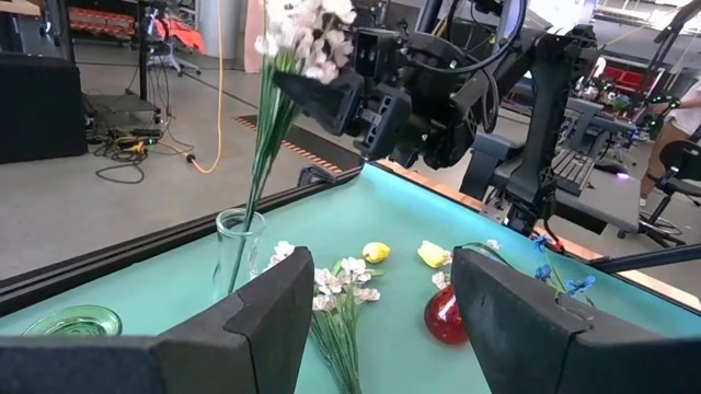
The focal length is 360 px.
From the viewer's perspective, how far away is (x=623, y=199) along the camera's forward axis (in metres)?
0.994

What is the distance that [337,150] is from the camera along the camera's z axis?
3.464m

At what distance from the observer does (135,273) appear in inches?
17.21

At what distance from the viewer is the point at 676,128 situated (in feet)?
9.747

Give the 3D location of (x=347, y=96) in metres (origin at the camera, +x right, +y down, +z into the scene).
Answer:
(-0.005, -0.093, 0.319)

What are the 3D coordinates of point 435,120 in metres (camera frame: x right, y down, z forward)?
(0.099, -0.096, 0.430)

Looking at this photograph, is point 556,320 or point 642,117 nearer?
point 556,320

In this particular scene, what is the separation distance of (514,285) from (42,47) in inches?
132.80

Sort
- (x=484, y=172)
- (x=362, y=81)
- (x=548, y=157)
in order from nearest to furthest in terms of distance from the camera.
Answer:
(x=362, y=81), (x=548, y=157), (x=484, y=172)

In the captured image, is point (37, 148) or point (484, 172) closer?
point (484, 172)

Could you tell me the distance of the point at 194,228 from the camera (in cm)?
52.2

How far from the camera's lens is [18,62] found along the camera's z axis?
1871mm

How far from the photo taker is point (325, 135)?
12.478 ft

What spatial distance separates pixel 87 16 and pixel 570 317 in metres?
4.874

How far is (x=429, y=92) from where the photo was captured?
400 millimetres

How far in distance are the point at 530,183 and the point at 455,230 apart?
166 millimetres

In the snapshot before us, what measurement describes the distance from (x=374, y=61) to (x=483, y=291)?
276 millimetres

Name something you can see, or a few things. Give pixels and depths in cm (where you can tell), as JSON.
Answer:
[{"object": "blossoms", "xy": [280, 93], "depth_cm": 30.9}, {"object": "clear glass vase", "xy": [234, 257]}]
